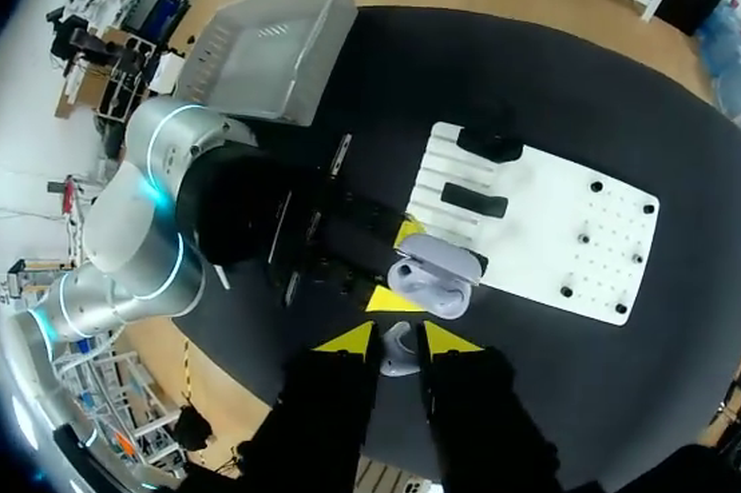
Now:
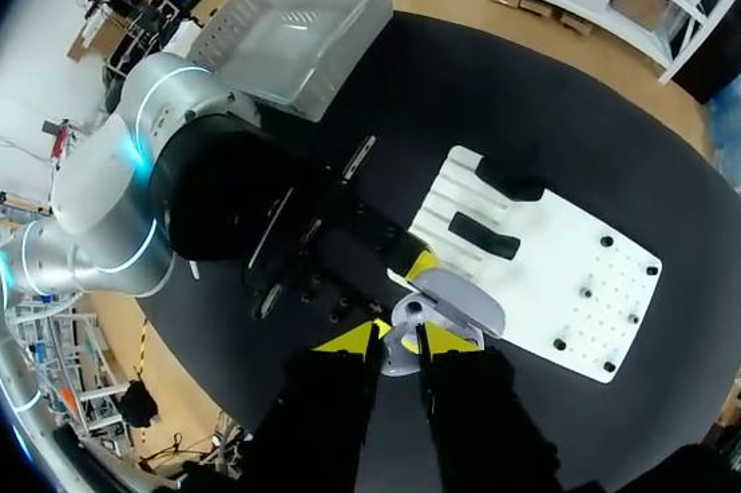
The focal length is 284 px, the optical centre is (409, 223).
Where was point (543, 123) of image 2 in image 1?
[516, 85]
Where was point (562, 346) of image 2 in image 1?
[569, 293]
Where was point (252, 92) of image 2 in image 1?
[243, 113]
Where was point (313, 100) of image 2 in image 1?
[301, 107]
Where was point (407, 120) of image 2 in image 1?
[389, 108]
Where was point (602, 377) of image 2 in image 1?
[616, 319]
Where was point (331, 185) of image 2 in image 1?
[323, 182]
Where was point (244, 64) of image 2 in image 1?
[230, 87]
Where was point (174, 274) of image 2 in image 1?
[206, 289]
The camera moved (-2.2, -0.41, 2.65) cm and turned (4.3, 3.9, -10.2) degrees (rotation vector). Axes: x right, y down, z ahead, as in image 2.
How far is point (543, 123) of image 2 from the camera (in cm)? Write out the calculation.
In image 1: (516, 85)
Lens distortion: too large to triangulate
Depth by eye ~ 28.8 cm
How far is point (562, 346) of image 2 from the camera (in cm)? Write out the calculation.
In image 1: (569, 293)
Lens distortion: too large to triangulate
Depth by eye ~ 23.9 cm
